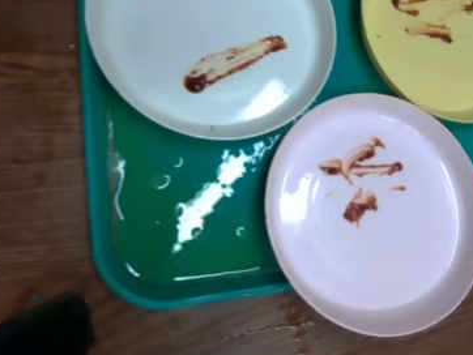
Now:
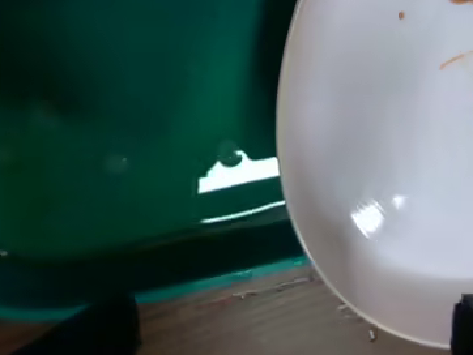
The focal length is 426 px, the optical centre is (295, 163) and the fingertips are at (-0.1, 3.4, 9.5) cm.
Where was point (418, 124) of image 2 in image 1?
[320, 222]
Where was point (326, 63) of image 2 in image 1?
[282, 190]
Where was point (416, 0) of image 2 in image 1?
[312, 172]
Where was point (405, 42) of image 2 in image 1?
[310, 186]
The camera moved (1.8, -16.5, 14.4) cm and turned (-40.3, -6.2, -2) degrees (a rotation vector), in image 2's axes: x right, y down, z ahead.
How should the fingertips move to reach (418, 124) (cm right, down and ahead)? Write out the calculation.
Match in image 1: (320, 222)
Lens distortion: small
Without the rotation = (320, 222) rotated by (40.3, 6.2, 2) degrees = (381, -107)
Shift in y = -107 − 124 = -231 px
Pixels from centre = -107 − 163 = -270 px
Depth = (focal length × move down − pixels from centre × move ahead) / shift = (426 × (-16.5) − (-270) × 14.4) / (-231) = (-7029 − (-3888)) / (-231) = -3141 / (-231) = 13.6 cm
Right of the camera = (x − centre x) × depth / focal length = (418 − 295) × 13.6 / 426 = 3.9 cm
Down from the camera = (y − centre y) × depth / focal length = (124 − 163) × 13.6 / 426 = -1.2 cm
Offset = (right, down, depth) − fingertips = (3.9, -1.2, 13.6) − (-0.1, 3.4, 9.5) = (4.0, -4.6, 4.1) cm
Would closing now pinch that exact spot? no
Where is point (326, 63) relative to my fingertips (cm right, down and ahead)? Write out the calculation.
Match in image 1: (282, 190)
Lens distortion: small
Without the rotation = (282, 190) rotated by (40.3, 6.2, 2) degrees = (338, -155)
Shift in y = -155 − 63 = -218 px
Pixels from centre = -155 − 163 = -318 px
Depth = (focal length × move down − pixels from centre × move ahead) / shift = (426 × (-16.5) − (-318) × 14.4) / (-218) = (-7029 − (-4579.2)) / (-218) = -2449.8 / (-218) = 11.2 cm
Right of the camera = (x − centre x) × depth / focal length = (326 − 295) × 11.2 / 426 = 0.8 cm
Down from the camera = (y − centre y) × depth / focal length = (63 − 163) × 11.2 / 426 = -2.6 cm
Offset = (right, down, depth) − fingertips = (0.8, -2.6, 11.2) − (-0.1, 3.4, 9.5) = (0.9, -6.0, 1.7) cm
Would closing now pinch that exact spot? no
